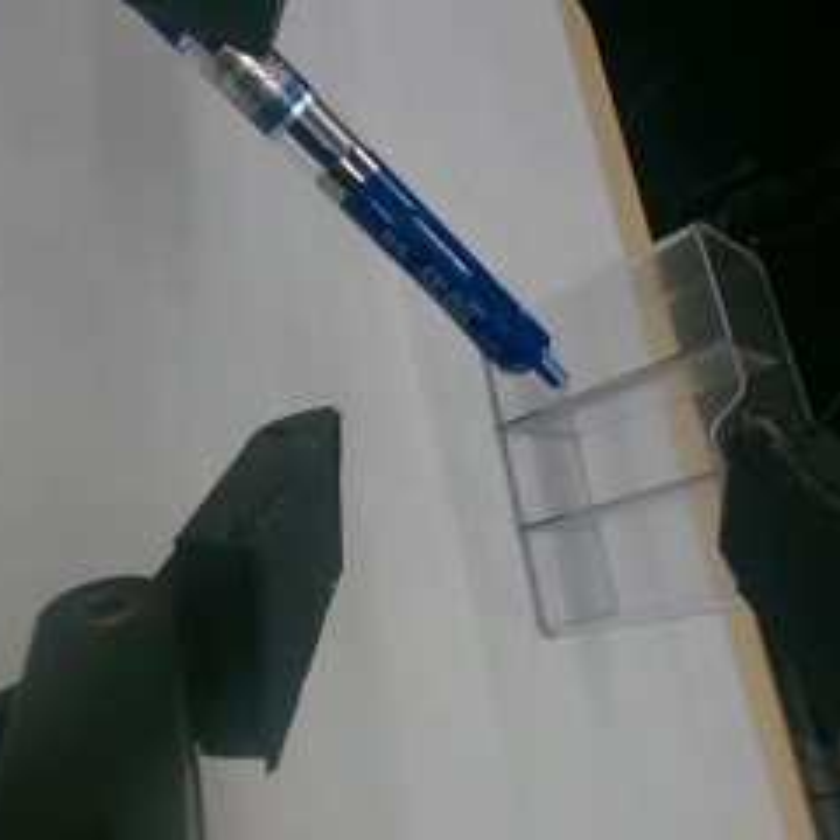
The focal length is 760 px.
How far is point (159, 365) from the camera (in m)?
0.20
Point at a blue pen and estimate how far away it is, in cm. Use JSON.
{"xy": [257, 82], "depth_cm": 12.4}
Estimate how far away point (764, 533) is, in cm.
8.6
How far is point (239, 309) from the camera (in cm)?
23.0
